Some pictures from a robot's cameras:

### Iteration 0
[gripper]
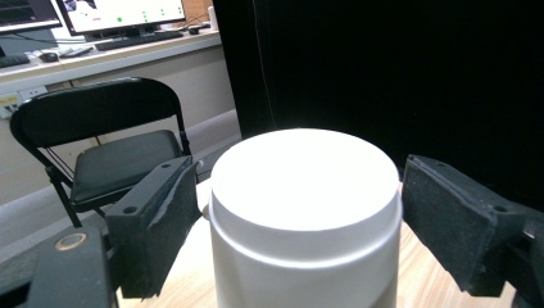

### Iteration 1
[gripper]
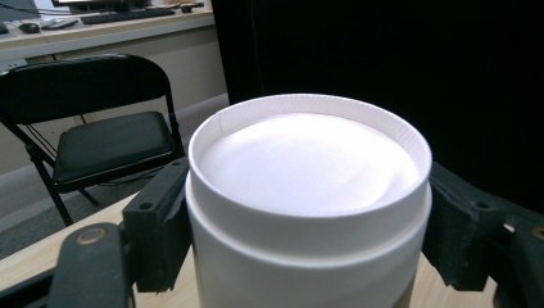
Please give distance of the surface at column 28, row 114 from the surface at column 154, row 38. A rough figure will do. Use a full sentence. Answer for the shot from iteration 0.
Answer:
Between the surface at column 28, row 114 and the surface at column 154, row 38, the distance is 93 cm.
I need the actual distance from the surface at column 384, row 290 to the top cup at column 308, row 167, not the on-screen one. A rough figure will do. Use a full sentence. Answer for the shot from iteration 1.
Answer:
The actual distance between the surface at column 384, row 290 and the top cup at column 308, row 167 is close to 4 cm.

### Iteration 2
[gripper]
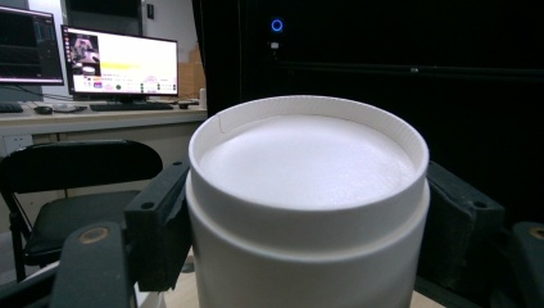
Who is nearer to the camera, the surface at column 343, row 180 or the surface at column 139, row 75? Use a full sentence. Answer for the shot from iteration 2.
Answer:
Of the surface at column 343, row 180 and the surface at column 139, row 75, the lower depth value goes to the surface at column 343, row 180.
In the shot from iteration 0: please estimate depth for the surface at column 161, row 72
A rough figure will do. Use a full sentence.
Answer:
Judging by eye, the surface at column 161, row 72 is 145 cm from the camera.

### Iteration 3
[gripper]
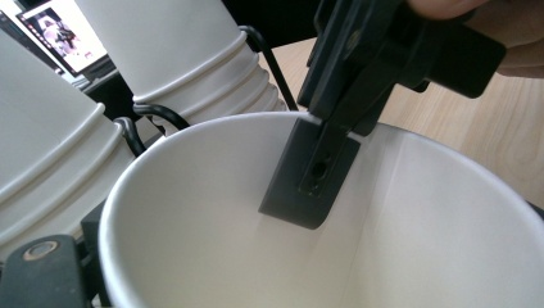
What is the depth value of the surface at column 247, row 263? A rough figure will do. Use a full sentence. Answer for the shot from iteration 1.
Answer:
The distance between the lens and the surface at column 247, row 263 is 6 cm.
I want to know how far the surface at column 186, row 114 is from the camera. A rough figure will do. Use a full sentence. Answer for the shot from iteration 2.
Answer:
The camera is separated from the surface at column 186, row 114 by 171 cm.
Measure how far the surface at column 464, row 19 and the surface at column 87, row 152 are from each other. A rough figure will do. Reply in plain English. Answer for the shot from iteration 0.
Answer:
Straight-line distance, the surface at column 464, row 19 to the surface at column 87, row 152: 138 cm.
